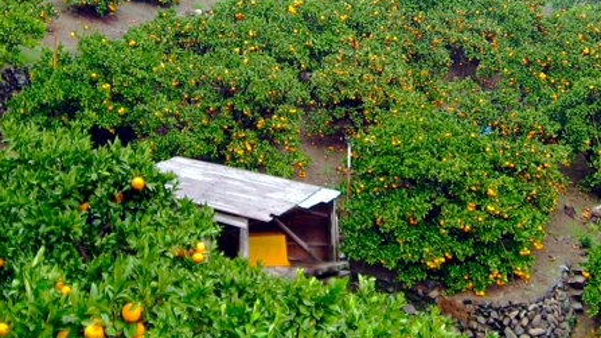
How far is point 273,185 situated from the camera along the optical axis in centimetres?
1314

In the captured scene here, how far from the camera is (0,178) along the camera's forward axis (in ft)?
27.4

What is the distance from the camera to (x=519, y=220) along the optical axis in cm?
1392

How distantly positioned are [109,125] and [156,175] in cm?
770

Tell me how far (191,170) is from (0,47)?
17.4 feet

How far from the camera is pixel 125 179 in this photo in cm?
791

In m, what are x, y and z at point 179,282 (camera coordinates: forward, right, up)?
(6.65, -0.95, -0.89)

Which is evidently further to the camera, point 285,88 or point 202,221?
point 285,88

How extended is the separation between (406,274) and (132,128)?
5.88m

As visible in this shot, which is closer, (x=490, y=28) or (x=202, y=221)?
(x=202, y=221)

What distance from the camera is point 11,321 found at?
16.9 feet

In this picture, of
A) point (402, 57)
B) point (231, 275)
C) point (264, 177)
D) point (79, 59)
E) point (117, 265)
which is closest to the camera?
point (117, 265)

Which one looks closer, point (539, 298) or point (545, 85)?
point (539, 298)

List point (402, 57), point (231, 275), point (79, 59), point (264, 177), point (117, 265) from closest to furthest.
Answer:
1. point (117, 265)
2. point (231, 275)
3. point (264, 177)
4. point (79, 59)
5. point (402, 57)

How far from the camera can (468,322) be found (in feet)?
45.5

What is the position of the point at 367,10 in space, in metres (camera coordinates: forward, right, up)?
(20.85, 1.61, 3.79)

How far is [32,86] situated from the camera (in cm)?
1583

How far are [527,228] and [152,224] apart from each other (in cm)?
833

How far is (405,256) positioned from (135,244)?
7.34 metres

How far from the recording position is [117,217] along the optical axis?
778cm

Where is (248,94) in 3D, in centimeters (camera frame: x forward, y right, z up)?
(1595, -97, 135)

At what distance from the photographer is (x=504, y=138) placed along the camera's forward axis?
53.1 ft

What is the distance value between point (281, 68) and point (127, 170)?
32.9ft
